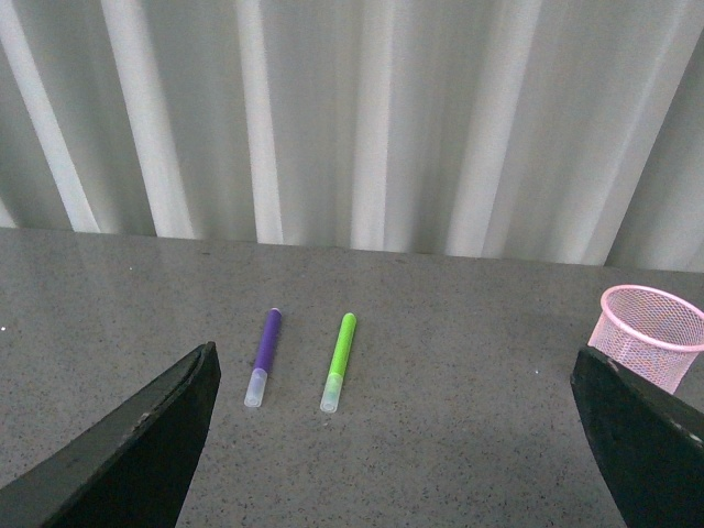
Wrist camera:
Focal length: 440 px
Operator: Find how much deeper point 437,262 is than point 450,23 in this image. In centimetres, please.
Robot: 14.0 centimeters
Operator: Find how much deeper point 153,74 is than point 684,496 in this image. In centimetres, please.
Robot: 47.5 centimeters
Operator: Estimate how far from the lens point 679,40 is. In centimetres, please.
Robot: 48.5 centimeters
